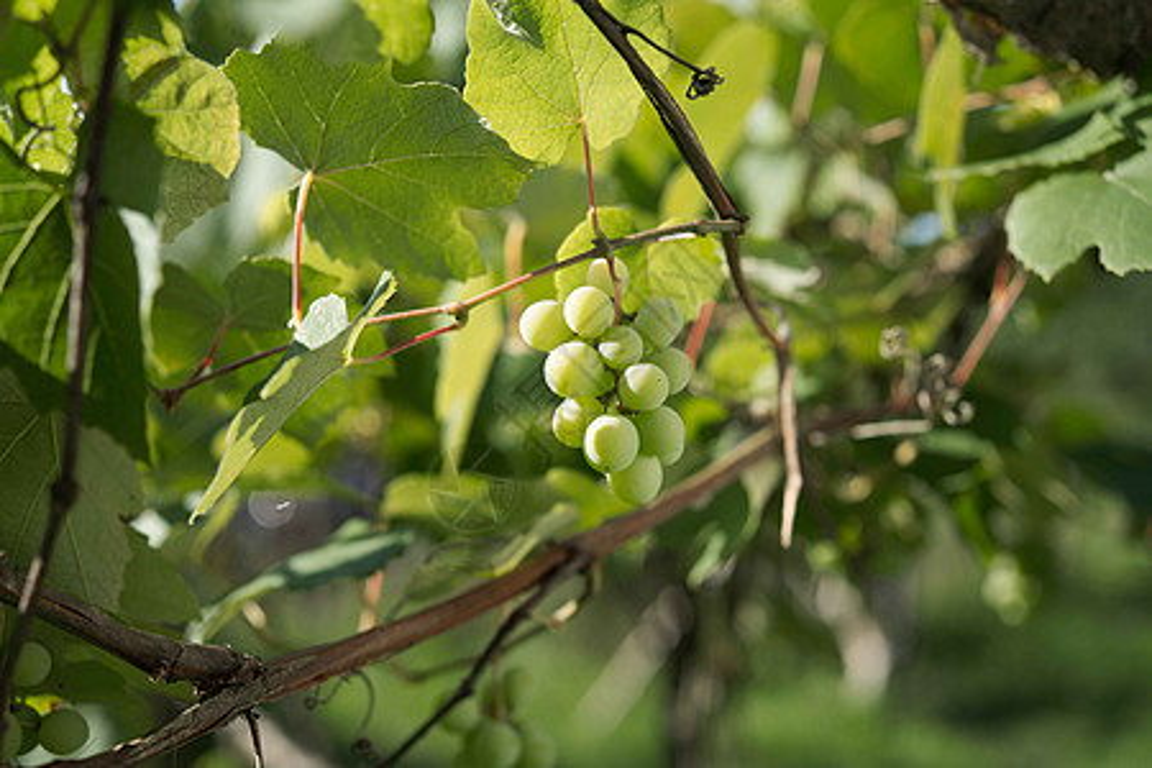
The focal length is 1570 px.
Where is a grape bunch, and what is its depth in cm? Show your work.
Pixel: (613, 380)
Edge pixels: (590, 264), (648, 500)
Size in pixels = √((648 − 590)² + (500 − 264)²) = 243 px
Physical size ≈ 8.0 cm
Depth = focal length × physical size / size in pixels = 1570 × 8.0 / 243 = 51.7 cm
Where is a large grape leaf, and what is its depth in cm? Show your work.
Pixel: (377, 157)
Edge pixels: (229, 60), (480, 259)
Size in pixels = √((480 − 229)² + (259 − 60)²) = 320 px
Physical size ≈ 11.2 cm
Depth = focal length × physical size / size in pixels = 1570 × 11.2 / 320 = 55.0 cm
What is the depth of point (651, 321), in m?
0.524
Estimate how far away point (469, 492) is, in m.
0.724
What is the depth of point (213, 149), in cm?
50.9
